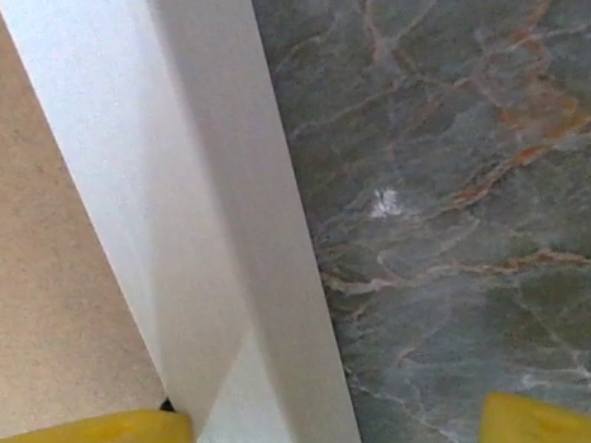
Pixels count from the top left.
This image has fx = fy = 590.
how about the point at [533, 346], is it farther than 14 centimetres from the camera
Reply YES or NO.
NO
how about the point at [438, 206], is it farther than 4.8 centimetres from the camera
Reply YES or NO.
YES
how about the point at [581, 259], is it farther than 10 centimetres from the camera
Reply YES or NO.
NO
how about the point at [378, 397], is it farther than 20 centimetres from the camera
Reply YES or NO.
NO
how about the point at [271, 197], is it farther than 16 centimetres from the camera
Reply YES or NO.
NO
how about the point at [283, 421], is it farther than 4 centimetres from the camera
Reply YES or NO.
YES
